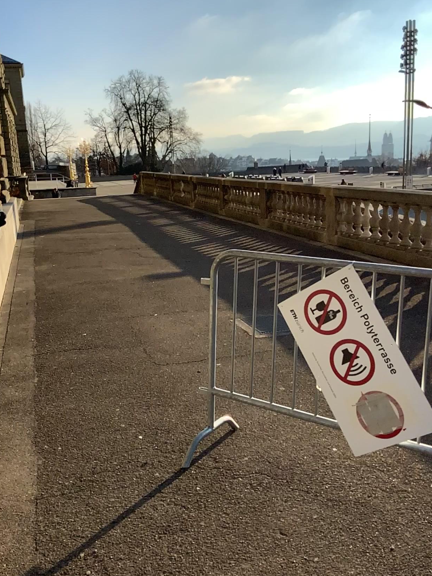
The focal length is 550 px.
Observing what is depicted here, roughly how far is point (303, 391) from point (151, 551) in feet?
5.98

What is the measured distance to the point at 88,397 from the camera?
379 centimetres

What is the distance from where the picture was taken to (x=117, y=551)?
232 cm

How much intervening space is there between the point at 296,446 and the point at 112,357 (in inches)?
75.3

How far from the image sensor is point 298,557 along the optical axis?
7.54ft

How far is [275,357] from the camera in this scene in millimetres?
4373

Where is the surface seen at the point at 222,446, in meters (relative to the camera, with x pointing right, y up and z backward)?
(0.04, -0.90, -3.14)

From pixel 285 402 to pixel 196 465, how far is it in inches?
38.4

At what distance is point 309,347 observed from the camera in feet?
8.77

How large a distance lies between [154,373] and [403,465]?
1957 millimetres

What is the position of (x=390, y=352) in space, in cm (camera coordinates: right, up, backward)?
(78, -29, -248)

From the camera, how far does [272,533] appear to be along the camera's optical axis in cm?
243

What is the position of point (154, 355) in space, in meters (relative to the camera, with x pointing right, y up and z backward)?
(-0.51, -0.56, -4.57)

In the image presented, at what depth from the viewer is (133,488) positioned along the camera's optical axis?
9.03 feet

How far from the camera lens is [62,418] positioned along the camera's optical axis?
3.49 meters

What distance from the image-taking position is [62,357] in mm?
4512

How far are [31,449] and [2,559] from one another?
88cm
